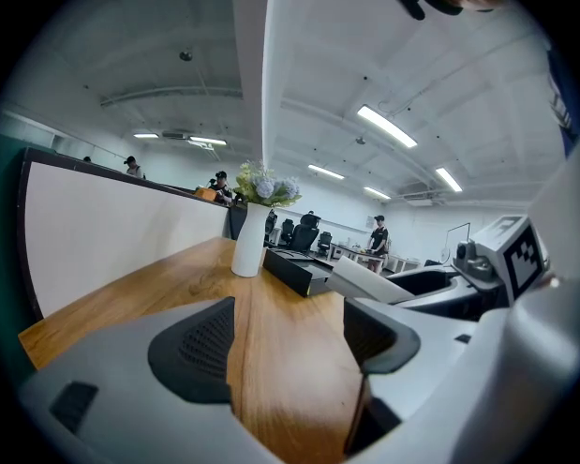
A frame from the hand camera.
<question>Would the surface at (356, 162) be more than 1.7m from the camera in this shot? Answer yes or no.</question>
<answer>Yes.</answer>
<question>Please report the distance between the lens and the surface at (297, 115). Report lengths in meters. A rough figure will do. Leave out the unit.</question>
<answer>2.8</answer>
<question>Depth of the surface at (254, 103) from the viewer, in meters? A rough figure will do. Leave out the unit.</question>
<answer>1.2</answer>
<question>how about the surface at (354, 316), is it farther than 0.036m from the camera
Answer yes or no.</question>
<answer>Yes.</answer>
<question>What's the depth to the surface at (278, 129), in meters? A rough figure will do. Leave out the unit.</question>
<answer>3.4</answer>
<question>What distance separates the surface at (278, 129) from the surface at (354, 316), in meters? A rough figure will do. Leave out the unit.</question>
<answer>4.4</answer>
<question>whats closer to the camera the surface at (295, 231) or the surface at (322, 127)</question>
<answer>surface at (295, 231)</answer>
